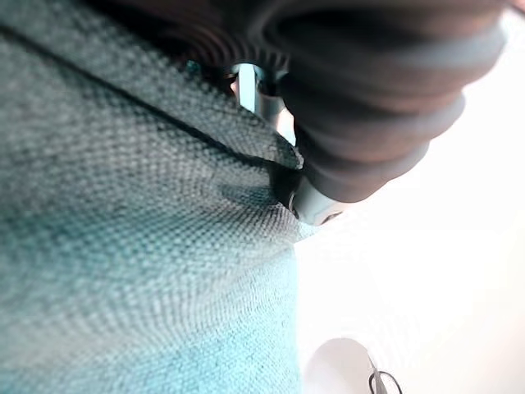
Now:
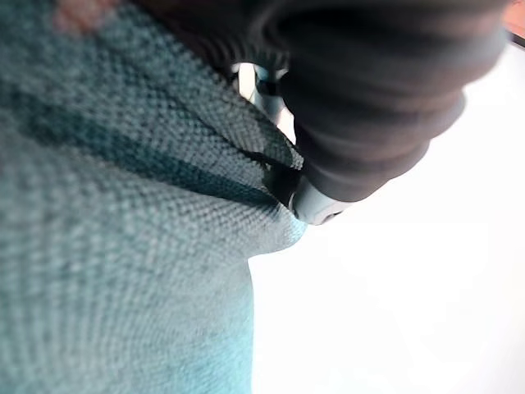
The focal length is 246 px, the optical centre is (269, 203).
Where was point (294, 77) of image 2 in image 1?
on the gripper
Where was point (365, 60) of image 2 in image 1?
on the gripper
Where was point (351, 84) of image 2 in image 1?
on the gripper
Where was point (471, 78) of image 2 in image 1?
on the gripper
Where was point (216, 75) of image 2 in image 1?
on the gripper
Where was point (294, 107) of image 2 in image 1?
on the gripper
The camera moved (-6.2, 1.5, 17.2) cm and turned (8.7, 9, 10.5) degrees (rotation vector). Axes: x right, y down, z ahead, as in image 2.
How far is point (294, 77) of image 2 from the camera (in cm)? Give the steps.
In image 1: it moves with the camera, so can't triangulate
Depth ≈ 6.3 cm
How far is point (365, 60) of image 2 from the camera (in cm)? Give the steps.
In image 1: it moves with the camera, so can't triangulate
Depth ≈ 5.1 cm
